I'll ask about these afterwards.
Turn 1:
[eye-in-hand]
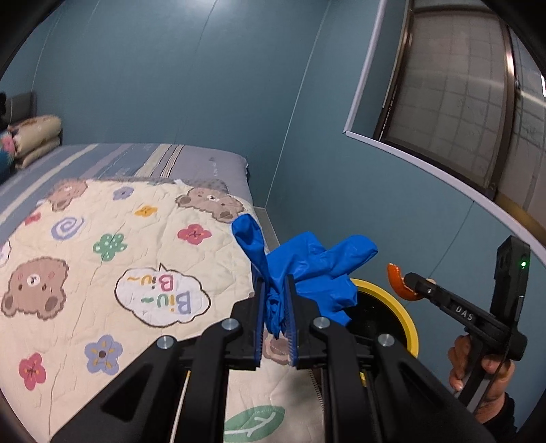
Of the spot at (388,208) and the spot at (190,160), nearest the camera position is the spot at (388,208).
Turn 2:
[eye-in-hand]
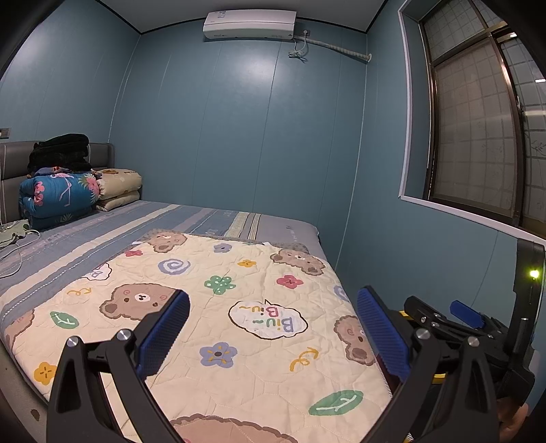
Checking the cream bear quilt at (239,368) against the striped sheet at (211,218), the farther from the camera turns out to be the striped sheet.
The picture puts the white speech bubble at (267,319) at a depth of 493 mm.
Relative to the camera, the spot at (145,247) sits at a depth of 757 mm.
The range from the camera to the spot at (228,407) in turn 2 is 244 mm.
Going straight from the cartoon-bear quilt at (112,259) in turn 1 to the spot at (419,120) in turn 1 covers 1141 mm.
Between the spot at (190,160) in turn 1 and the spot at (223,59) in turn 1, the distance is 849 mm.
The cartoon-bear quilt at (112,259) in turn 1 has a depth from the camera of 367 mm.
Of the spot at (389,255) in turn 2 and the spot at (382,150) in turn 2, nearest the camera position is the spot at (389,255) in turn 2.
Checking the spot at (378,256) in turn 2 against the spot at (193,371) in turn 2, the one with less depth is the spot at (193,371) in turn 2.
